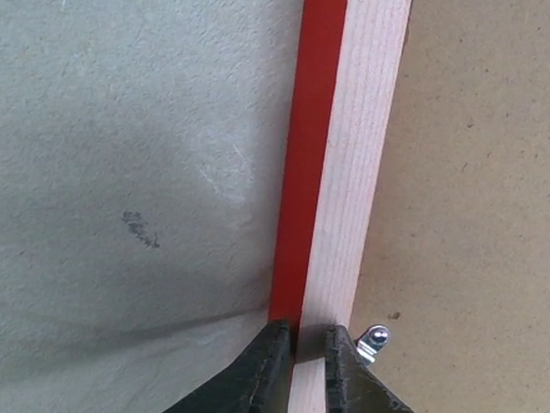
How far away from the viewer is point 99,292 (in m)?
0.136

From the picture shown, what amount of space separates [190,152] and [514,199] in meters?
0.111

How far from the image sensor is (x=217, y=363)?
0.525 ft

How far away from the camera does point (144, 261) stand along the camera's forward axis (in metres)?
0.138

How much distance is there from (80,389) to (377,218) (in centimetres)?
9.4

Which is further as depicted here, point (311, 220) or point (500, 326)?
point (500, 326)

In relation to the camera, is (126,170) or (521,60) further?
(521,60)

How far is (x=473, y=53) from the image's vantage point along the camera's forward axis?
148 mm

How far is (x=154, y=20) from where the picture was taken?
0.117 meters

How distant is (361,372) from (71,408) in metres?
0.087

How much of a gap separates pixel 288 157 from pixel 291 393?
6.7 centimetres

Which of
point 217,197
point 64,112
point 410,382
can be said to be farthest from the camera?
point 410,382

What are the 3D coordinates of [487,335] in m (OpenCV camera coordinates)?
(0.083, 0.050, 0.198)

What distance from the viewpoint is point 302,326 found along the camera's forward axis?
14.2 cm

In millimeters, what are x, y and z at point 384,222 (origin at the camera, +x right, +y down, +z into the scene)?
(33, 5, 160)

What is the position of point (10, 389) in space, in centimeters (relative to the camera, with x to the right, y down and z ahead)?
(-6.5, 4.6, 13.8)

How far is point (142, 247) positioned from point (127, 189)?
0.053ft

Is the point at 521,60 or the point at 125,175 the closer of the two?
the point at 125,175

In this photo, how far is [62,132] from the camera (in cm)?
11.9

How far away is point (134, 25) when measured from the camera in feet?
0.380

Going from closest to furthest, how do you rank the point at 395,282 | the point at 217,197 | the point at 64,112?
1. the point at 64,112
2. the point at 217,197
3. the point at 395,282

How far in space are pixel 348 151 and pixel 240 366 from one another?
5.6 centimetres

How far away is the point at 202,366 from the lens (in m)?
0.158
